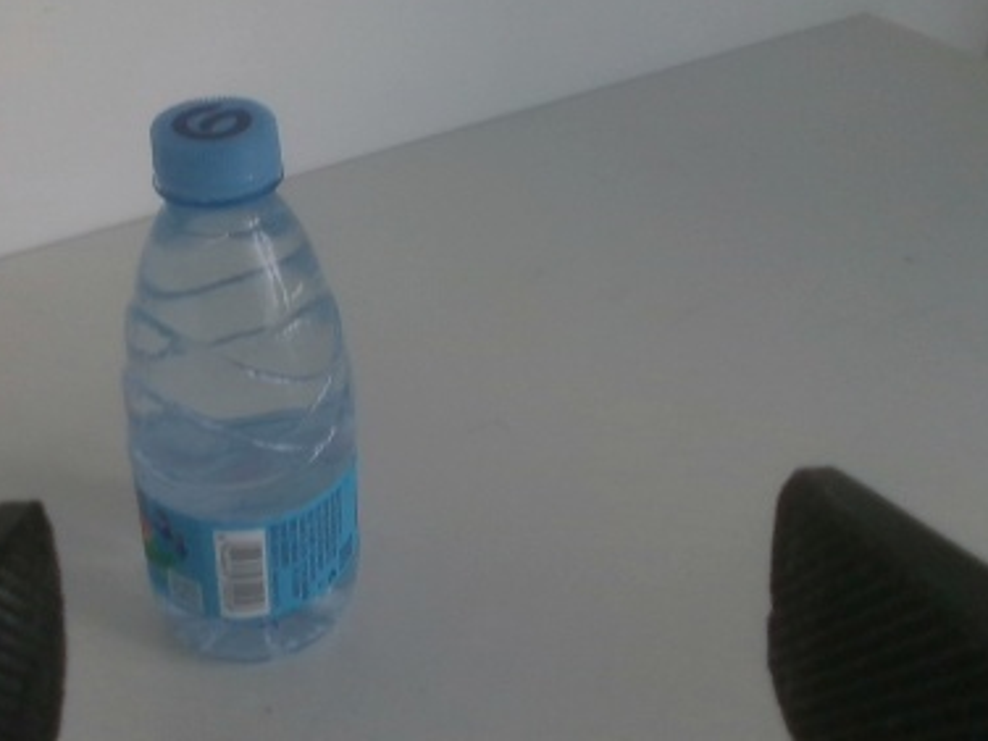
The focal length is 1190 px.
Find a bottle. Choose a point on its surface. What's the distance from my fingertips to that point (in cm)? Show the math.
Where the fingertips would meet: at (423, 577), depth ≈ 11.9 cm
Bottle: at (237, 387), depth ≈ 32.0 cm
Ahead = object depth − fingertip depth = 32.0 − 11.9 = 20.1 cm
Right of the fingertips ≈ -4.3 cm
Down from the fingertips ≈ 0.1 cm
Straight-line distance = √(ahead² + right² + down²) = √(20.1² + (-4.3)² + 0.1²) = 20.6 cm
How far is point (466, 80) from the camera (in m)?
0.663
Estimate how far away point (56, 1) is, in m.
0.520
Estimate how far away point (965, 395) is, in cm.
47.3
